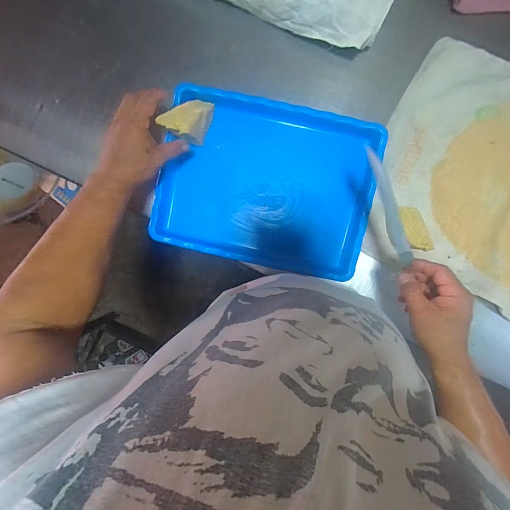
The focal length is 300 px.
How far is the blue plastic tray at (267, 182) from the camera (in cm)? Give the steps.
Edge pixels: (159, 173), (366, 218)
Real size ≈ 39.0 cm
Apparent size = √((366 - 159)² + (218 - 173)²) = 212 px
Depth = focal length · real size / apparent size = 300 · 39.0 / 212 = 55.2 cm
